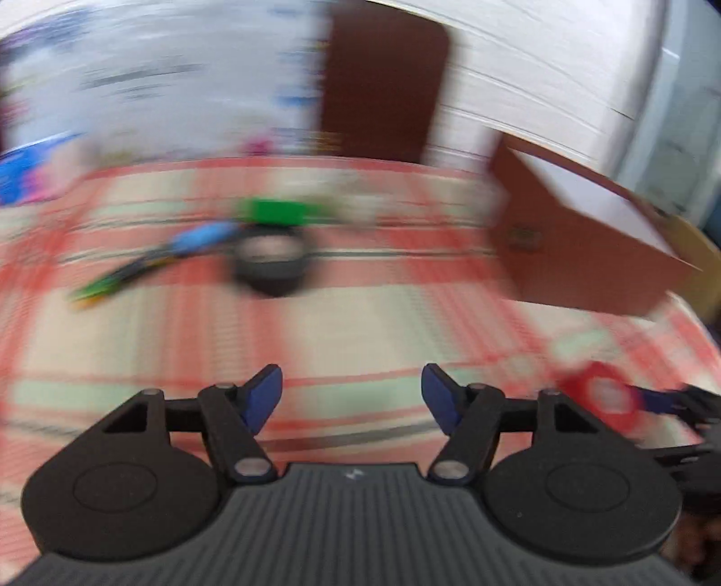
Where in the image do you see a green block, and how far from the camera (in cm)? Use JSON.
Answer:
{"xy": [274, 212], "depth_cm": 26.6}

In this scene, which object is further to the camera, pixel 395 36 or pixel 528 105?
pixel 528 105

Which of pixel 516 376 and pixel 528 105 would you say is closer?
pixel 516 376

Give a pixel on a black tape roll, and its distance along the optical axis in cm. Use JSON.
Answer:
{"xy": [270, 267], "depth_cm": 24.3}

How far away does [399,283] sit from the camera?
11.08 inches

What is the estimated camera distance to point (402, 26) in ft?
1.176

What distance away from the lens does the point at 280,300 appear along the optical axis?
241mm

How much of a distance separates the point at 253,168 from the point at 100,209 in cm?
19.2

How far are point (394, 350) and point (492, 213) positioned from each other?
21.3 centimetres

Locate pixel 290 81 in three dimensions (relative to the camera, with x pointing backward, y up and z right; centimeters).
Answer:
(-38.2, 28.0, -8.0)

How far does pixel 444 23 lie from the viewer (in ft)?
1.208

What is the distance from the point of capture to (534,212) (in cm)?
27.4

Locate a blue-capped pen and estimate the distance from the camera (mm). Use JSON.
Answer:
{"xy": [148, 261], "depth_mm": 223}

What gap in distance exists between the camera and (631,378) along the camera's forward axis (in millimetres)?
239

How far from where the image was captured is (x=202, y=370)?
18.5 cm

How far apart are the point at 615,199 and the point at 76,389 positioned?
675 millimetres

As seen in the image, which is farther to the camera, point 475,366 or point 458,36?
point 458,36

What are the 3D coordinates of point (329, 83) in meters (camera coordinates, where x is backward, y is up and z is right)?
(-0.397, 0.284, -0.030)

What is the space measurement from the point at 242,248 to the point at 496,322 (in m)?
0.219

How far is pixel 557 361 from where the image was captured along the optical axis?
246 millimetres
